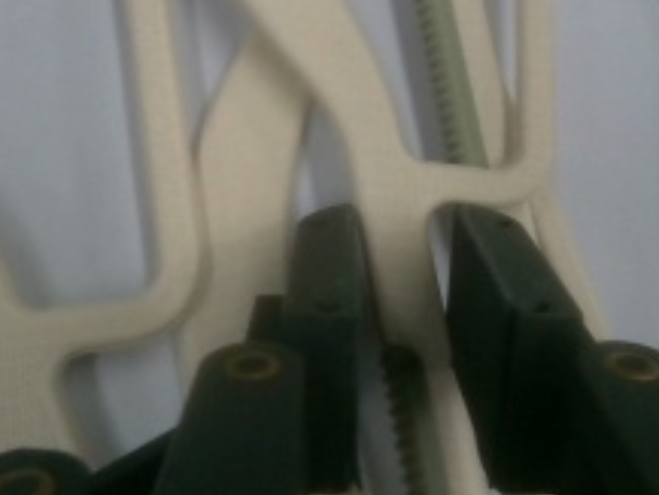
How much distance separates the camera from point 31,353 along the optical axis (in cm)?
8.0

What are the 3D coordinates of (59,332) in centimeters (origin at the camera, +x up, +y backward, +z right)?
(-1.0, -8.0, -3.2)

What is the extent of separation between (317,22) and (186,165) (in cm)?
2.6

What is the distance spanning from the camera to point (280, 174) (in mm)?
91

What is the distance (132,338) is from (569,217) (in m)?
0.08

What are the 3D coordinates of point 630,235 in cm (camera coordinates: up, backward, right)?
(0.2, -12.6, 5.8)

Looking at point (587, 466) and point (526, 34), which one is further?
point (526, 34)

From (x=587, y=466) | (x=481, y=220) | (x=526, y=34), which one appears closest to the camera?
(x=587, y=466)

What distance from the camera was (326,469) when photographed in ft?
0.23

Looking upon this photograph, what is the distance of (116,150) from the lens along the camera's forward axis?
4.08 inches

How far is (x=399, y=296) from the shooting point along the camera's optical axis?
9.1 cm

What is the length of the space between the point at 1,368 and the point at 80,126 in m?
0.04

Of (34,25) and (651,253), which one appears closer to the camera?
(34,25)

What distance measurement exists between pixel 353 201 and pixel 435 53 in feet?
0.09

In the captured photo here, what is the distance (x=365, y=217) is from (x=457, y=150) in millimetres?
19

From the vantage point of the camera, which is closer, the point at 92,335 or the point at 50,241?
the point at 92,335

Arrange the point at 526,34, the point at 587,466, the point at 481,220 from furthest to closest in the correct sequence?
the point at 526,34 → the point at 481,220 → the point at 587,466

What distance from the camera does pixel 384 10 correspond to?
0.368 feet

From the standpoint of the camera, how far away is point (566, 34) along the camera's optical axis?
0.419 feet

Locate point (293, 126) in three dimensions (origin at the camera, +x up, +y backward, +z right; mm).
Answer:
(17, -92, -5)

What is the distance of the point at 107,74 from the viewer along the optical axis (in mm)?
105

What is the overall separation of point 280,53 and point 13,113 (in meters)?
0.04

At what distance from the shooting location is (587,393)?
6.6cm
